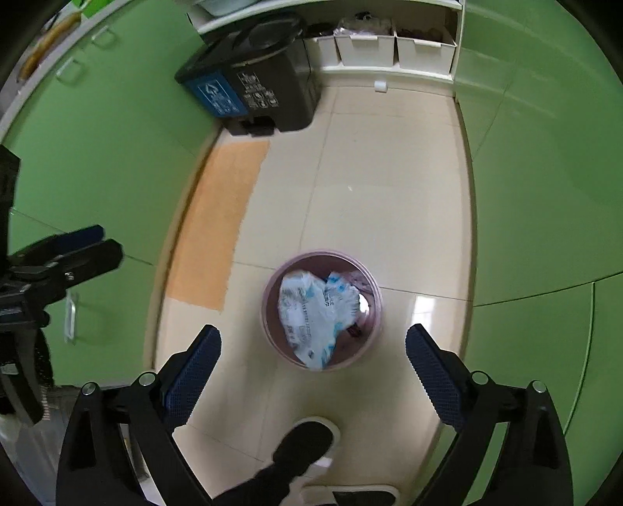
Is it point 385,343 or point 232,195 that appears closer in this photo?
point 385,343

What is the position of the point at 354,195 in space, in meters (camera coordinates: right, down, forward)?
(0.117, -0.191, 0.646)

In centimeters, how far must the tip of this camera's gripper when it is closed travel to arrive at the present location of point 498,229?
44.4

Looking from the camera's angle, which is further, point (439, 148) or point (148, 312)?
point (148, 312)

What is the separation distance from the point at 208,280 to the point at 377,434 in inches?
26.16

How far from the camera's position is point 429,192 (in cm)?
59.4

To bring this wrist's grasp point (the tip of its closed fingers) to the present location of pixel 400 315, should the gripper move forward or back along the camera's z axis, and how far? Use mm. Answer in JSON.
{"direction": "forward", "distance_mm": 419}

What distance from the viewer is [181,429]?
0.614m

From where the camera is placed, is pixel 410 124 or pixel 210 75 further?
pixel 410 124

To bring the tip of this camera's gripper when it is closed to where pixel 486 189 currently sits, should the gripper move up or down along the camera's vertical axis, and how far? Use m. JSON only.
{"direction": "up", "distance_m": 0.208}

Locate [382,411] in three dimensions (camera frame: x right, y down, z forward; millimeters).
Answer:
(176, 369, 499)

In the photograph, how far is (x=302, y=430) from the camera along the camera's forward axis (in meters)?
0.496

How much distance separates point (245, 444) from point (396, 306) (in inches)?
23.84

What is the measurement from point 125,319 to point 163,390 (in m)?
0.765

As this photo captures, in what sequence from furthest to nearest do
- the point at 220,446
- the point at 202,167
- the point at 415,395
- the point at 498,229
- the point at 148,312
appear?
the point at 202,167, the point at 148,312, the point at 220,446, the point at 415,395, the point at 498,229

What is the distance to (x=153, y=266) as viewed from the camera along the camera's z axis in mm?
684

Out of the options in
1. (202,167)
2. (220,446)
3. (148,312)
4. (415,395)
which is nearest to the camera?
(415,395)

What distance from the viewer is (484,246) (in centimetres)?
43.1

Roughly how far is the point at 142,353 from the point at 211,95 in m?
0.920

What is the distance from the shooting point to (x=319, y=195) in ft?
2.211

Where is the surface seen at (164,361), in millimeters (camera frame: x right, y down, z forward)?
(-536, 353, 689)

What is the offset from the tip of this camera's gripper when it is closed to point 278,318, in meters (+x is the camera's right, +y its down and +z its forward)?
(-0.069, 0.072, 0.338)

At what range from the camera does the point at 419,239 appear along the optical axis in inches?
22.67

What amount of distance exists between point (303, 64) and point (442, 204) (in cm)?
61.4

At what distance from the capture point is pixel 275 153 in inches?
29.72

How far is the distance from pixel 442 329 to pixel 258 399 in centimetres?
52.3

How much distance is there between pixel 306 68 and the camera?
23.47 inches
